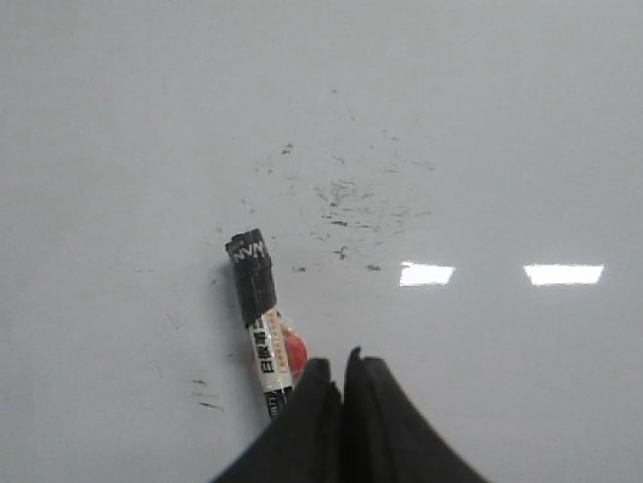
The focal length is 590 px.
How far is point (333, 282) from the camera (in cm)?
32.8
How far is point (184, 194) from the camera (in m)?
0.332
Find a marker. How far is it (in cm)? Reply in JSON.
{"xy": [248, 252], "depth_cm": 30.2}
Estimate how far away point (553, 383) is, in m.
0.321
